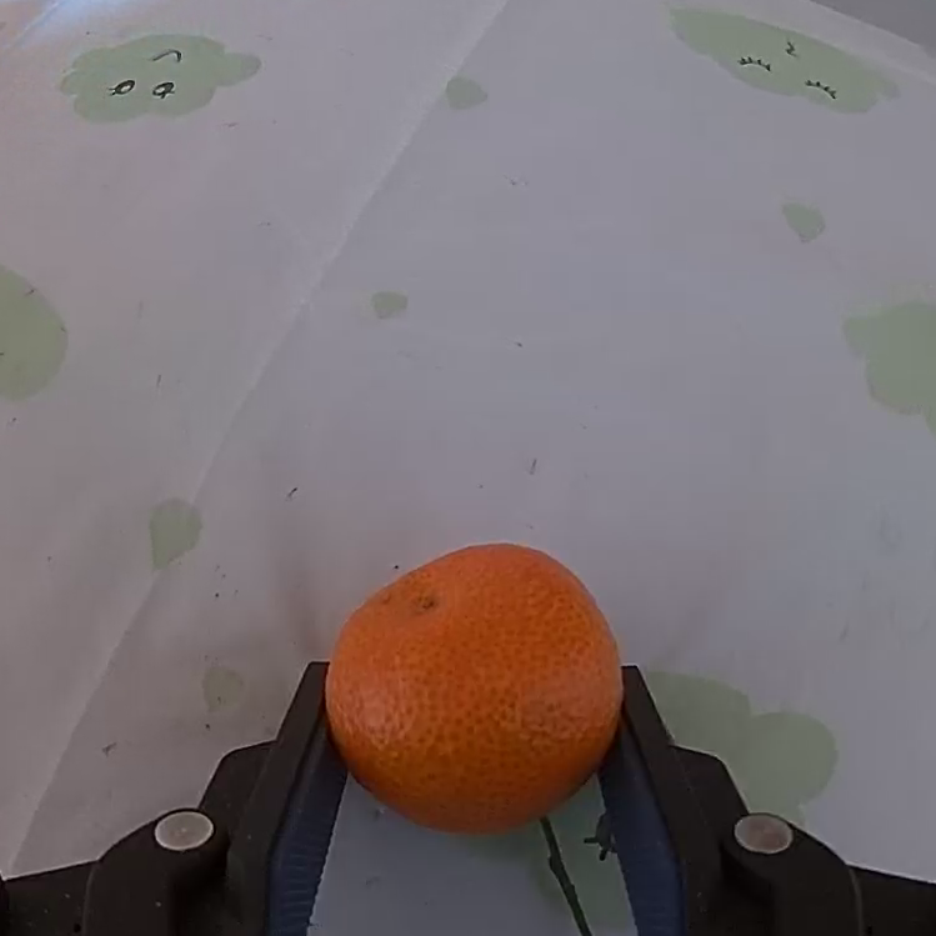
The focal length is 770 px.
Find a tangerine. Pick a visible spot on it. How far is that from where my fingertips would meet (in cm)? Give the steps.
Where the fingertips would meet: at (478, 693), depth ≈ 12.9 cm
Tangerine: at (476, 672), depth ≈ 9.3 cm
Ahead = object depth - fingertip depth = 9.3 - 12.9 = -3.6 cm
Right of the fingertips ≈ 0.0 cm
Down from the fingertips ≈ -1.3 cm
Total distance = √(ahead² + right² + down²) = √((-3.6)² + 0.0² + (-1.3)²) = 3.8 cm
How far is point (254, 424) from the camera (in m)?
0.144
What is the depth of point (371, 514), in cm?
13.7
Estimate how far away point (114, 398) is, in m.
0.146
